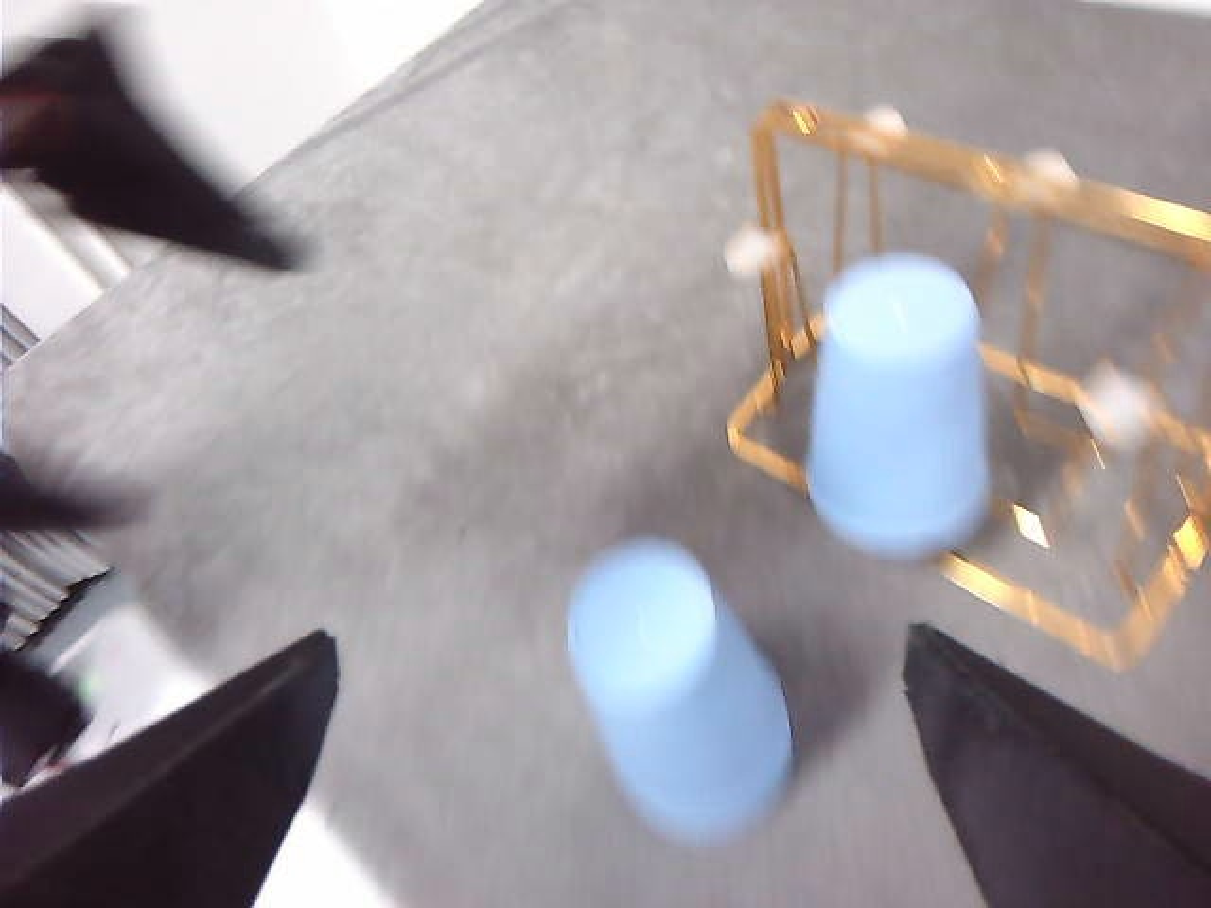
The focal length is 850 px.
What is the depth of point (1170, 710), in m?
0.365
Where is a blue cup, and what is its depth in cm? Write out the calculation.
Pixel: (897, 458)
Endpoints: (814, 405), (984, 405)
Apparent size = 984 − 814 = 170 px
Actual size ≈ 6.9 cm
Distance from the camera = focal length × actual size / apparent size = 850 × 6.9 / 170 = 34.5 cm
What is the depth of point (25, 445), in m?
0.667
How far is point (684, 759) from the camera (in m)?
0.333
